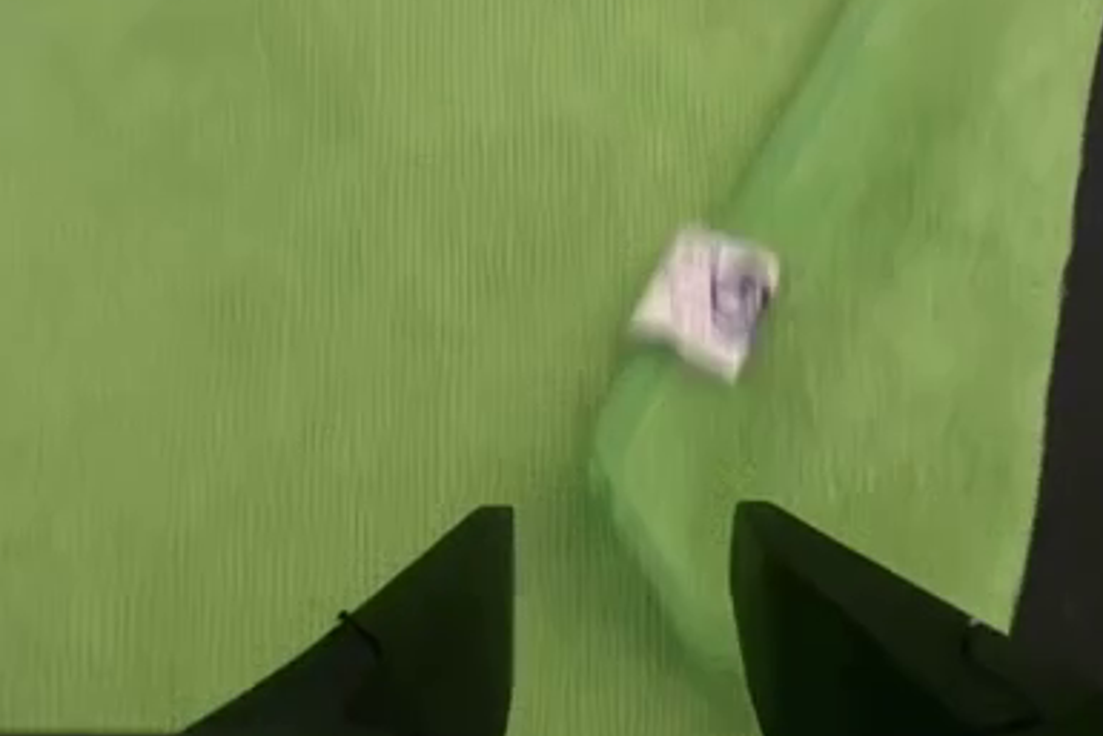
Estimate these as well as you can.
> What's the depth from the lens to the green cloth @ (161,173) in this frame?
It's about 153 millimetres away.
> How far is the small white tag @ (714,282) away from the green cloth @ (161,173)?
About 94 millimetres.
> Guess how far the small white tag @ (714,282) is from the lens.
Roughly 157 millimetres from the viewpoint.
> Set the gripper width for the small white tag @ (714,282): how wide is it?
About 18 millimetres, judging by the image.
